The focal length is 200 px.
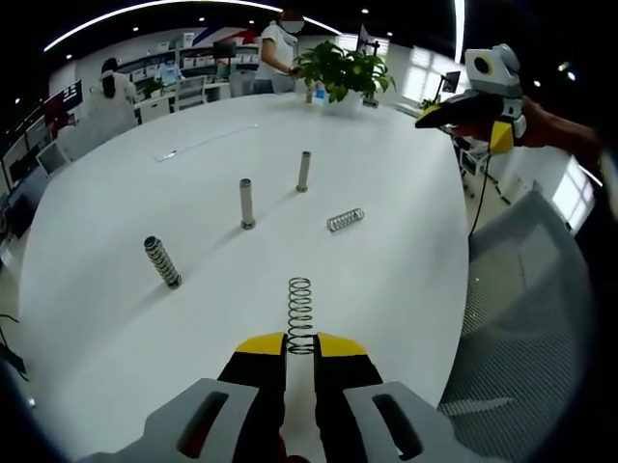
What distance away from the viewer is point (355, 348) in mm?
85

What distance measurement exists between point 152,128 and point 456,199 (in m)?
0.98

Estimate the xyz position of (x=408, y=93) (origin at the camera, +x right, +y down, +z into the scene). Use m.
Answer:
(2.673, -3.778, 3.675)

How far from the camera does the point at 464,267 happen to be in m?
0.22

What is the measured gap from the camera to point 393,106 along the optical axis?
2.58 meters

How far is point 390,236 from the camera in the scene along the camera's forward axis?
242 millimetres

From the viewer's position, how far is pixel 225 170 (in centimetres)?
30.8

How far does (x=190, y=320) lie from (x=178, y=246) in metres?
0.09

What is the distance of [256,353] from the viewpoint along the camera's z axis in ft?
0.26

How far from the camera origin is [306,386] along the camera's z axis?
123 millimetres

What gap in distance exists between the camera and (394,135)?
627 mm

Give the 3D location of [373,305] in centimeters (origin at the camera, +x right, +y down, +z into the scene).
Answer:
(6.4, 6.0, 17.6)

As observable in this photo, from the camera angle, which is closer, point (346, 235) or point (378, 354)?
point (378, 354)

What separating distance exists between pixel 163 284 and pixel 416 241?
0.985 feet

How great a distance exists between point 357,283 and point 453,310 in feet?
0.40

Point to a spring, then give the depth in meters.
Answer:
[301, 312], 0.165 meters

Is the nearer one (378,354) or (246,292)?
(378,354)
